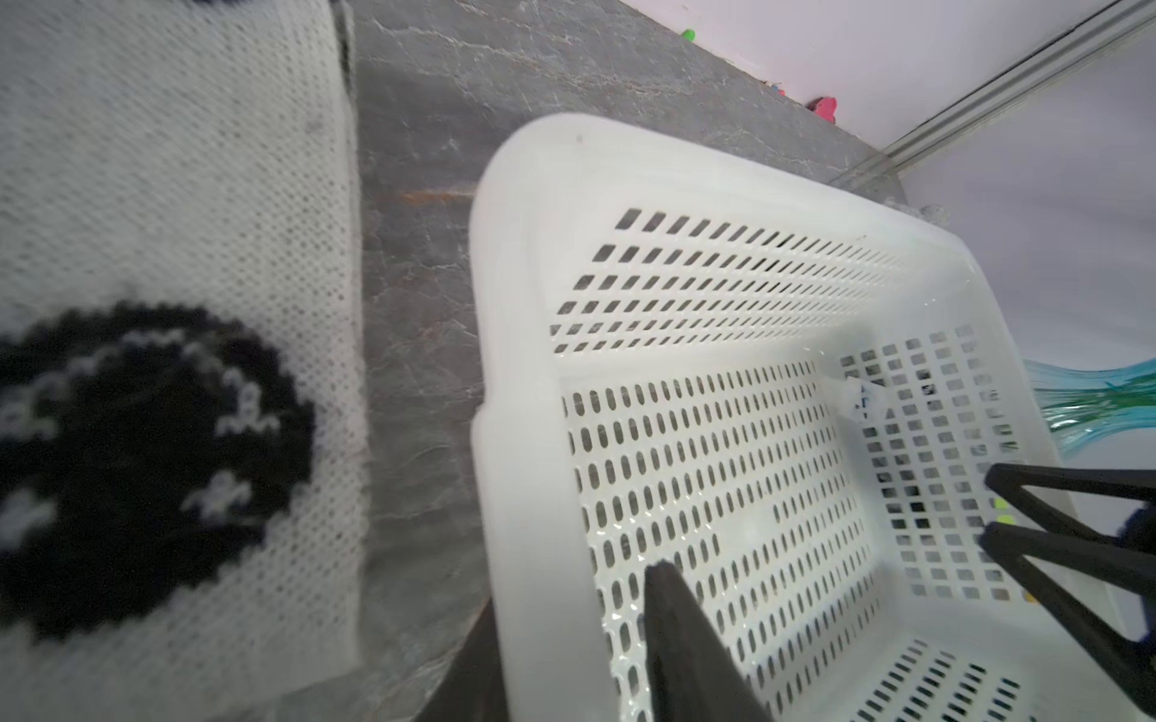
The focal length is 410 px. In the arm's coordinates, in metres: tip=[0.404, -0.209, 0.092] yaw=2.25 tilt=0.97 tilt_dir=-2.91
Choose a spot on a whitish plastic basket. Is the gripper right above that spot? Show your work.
Whitish plastic basket: at (696, 292)
Where the gripper would land: (474, 561)
Gap right in the image ~ 0.063 m
Gap up in the image ~ 0.096 m
Image right, in the arm's axes = (cos(yaw), sin(yaw)) = (cos(2.25), sin(2.25)) = (-0.628, 0.778)
Image up, in the arm's axes = (-sin(yaw), cos(yaw)) = (-0.778, -0.628)
Move = gap right * image right + gap up * image up = 0.063 * (-0.628, 0.778) + 0.096 * (-0.778, -0.628) = (-0.114, -0.011) m
Goal = tip + move = (0.404, -0.209) + (-0.114, -0.011) = (0.290, -0.220) m
Distance to move = sqrt((-0.114)**2 + (-0.011)**2) = 0.115 m
Lined up (within 0.02 m)? 0.115 >= 0.02, so no
